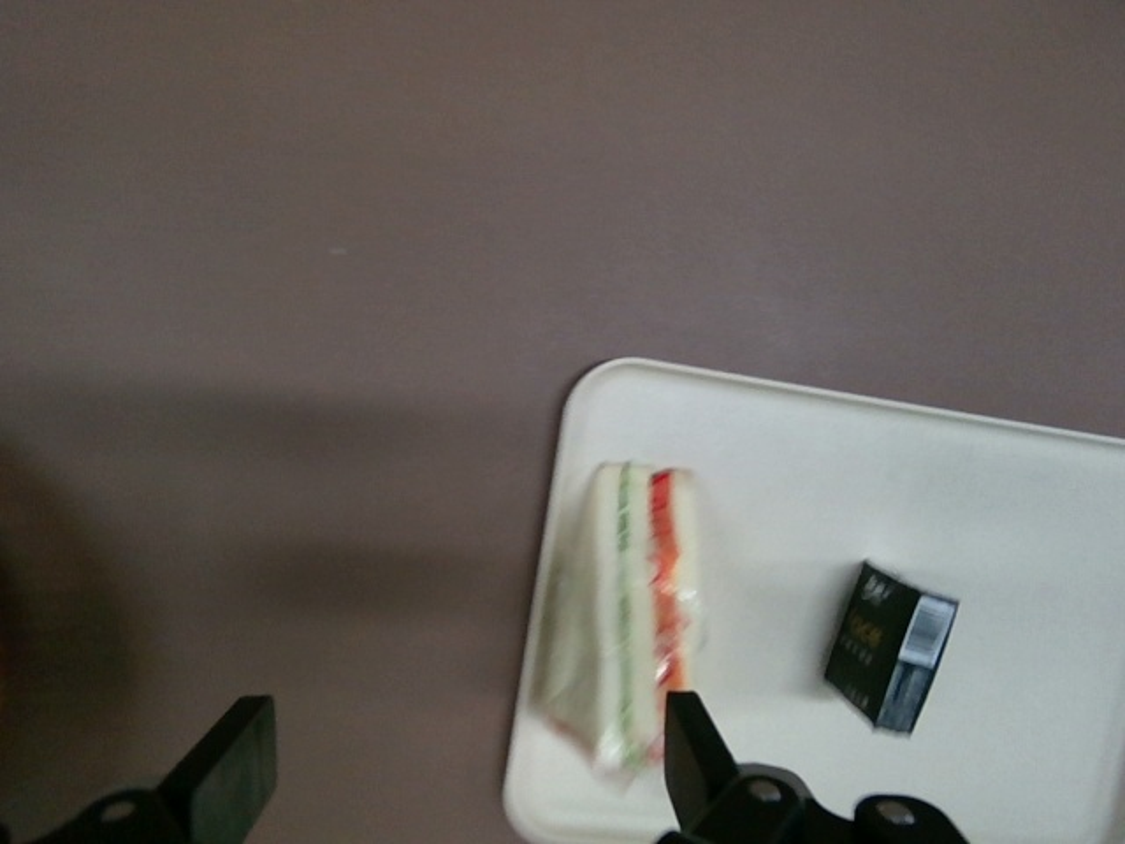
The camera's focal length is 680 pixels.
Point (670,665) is 80 mm above the table.
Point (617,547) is 40 mm above the table.
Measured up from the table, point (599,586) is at 53 mm.
